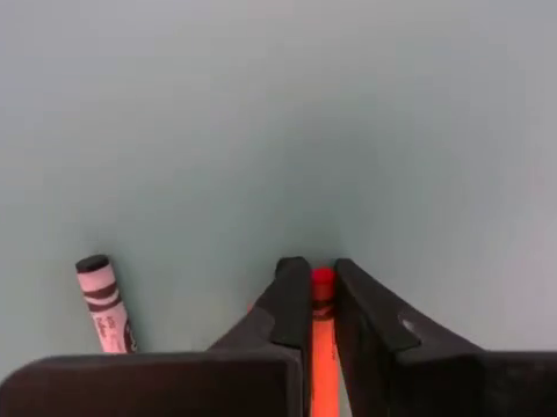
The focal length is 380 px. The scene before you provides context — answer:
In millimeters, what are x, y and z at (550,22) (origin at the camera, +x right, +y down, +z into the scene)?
(74, -51, 99)

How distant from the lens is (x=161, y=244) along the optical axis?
0.108 meters

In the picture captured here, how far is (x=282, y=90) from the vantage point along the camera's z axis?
9.9cm

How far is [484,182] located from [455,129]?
0.020 meters

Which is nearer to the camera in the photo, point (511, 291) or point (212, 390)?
point (212, 390)

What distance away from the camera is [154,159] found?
0.101m

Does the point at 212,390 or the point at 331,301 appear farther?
the point at 331,301

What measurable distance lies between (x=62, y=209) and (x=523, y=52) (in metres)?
0.133

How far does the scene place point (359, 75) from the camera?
10.0 cm

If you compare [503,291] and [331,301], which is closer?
[331,301]

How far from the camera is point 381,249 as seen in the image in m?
0.115

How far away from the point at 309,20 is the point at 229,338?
78 mm

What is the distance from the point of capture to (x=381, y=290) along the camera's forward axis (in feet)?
0.270

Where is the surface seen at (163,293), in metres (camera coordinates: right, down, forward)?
(-0.034, 0.025, 0.112)

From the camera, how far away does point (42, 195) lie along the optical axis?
0.331ft

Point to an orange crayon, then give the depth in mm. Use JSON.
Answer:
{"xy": [322, 336], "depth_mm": 105}

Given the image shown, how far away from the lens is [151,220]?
10.6 cm

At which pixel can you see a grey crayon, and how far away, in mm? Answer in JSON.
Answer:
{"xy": [103, 307], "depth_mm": 104}

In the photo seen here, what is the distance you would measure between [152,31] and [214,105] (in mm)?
22
